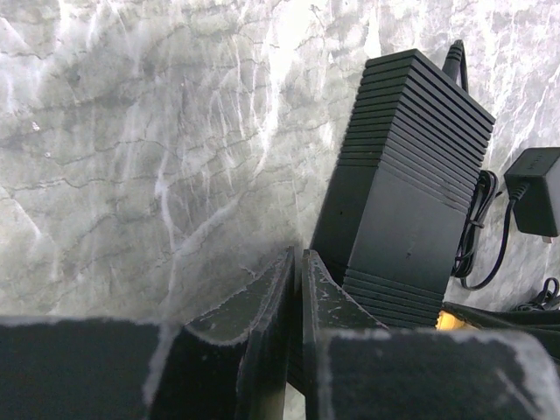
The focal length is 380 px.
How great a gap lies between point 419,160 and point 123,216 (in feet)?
0.363

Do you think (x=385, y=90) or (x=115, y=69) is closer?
(x=115, y=69)

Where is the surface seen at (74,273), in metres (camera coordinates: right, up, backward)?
(-0.061, -0.019, -0.118)

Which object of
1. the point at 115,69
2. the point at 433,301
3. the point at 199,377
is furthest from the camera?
the point at 433,301

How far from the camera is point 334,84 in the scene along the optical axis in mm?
158

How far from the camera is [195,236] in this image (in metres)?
0.136

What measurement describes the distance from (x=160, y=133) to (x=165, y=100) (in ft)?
0.036

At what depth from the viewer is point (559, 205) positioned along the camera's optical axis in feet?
0.738

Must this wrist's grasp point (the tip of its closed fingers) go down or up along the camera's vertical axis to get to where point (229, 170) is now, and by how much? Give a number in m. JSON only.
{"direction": "up", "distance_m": 0.033}

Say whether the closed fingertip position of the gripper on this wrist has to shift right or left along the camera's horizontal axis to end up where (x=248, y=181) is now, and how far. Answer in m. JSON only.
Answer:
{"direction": "left", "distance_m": 0.019}

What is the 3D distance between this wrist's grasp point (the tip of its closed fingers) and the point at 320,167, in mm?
39

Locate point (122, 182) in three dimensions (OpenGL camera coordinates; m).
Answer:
(-0.048, 0.009, -0.122)

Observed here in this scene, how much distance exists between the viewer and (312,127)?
15.5cm

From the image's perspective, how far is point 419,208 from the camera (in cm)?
15.1

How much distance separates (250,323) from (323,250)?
0.075 metres

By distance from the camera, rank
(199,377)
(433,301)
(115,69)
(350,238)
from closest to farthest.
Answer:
1. (199,377)
2. (115,69)
3. (350,238)
4. (433,301)

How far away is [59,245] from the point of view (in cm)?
11.6

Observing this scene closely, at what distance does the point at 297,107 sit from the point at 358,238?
2.26 inches

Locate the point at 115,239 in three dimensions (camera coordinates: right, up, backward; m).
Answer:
(-0.051, -0.009, -0.123)

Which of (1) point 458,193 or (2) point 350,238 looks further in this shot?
(1) point 458,193

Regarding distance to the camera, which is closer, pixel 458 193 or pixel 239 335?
pixel 239 335

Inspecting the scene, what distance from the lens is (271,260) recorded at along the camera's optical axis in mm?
152

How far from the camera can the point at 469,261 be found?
201 mm

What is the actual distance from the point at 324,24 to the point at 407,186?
2.91 inches

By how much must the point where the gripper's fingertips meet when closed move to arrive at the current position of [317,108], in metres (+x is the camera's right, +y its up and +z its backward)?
(0.008, 0.060, -0.006)

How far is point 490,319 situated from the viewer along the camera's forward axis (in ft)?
0.598

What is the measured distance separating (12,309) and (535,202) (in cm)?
26.5
